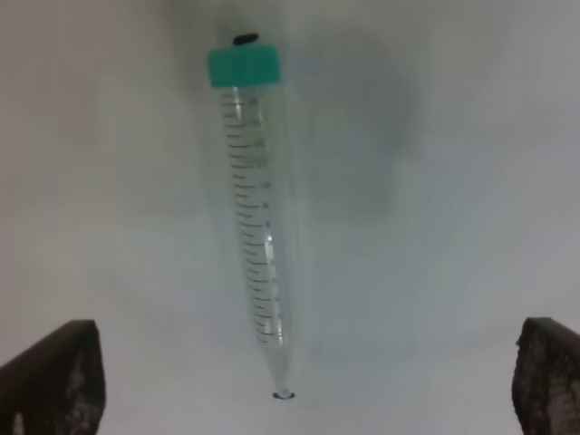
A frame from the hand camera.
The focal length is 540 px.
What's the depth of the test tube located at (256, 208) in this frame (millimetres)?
197 mm.

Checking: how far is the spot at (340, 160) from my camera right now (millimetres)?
192 mm.

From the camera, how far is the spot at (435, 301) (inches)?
8.0 in.

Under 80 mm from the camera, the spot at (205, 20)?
No.

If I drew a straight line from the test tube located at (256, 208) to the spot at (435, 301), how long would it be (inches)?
2.9 in.

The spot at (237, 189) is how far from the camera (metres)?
0.195 m.

